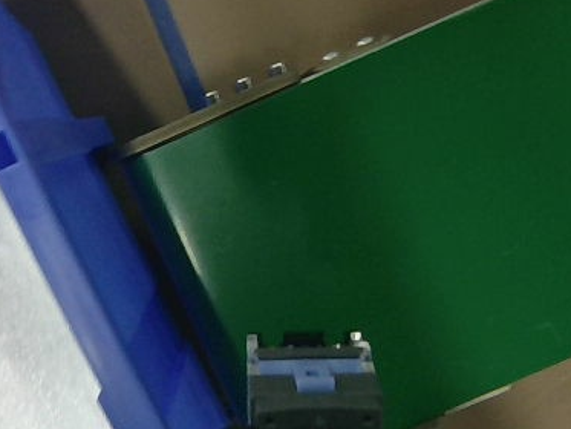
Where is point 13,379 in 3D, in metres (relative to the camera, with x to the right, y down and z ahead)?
(-0.127, 0.077, 0.329)

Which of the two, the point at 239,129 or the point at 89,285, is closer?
the point at 89,285

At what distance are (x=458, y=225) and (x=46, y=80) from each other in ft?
0.633

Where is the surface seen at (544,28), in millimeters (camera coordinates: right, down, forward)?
(100, -72, 279)

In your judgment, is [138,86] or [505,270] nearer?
[505,270]

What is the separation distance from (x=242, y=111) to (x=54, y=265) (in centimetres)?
10.0

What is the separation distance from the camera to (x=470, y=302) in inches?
11.53

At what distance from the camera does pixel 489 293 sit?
293 mm

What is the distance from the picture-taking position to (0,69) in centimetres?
22.3

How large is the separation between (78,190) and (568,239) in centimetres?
19.4

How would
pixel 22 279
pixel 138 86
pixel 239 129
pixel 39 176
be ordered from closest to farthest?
1. pixel 39 176
2. pixel 239 129
3. pixel 22 279
4. pixel 138 86

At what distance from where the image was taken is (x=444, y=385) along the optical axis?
297 mm

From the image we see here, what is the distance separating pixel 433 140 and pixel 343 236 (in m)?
0.052

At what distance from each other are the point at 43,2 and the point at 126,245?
129 mm

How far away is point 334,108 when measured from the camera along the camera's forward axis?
0.280 m

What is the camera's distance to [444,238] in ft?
0.949

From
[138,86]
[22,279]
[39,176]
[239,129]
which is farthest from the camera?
[138,86]

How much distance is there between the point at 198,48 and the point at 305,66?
5.3 centimetres

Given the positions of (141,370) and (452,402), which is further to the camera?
(452,402)

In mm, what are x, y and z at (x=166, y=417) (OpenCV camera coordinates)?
(-39, 66, 232)

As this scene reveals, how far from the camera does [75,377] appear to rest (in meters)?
0.330

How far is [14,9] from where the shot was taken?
0.338 meters

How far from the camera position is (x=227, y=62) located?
345mm
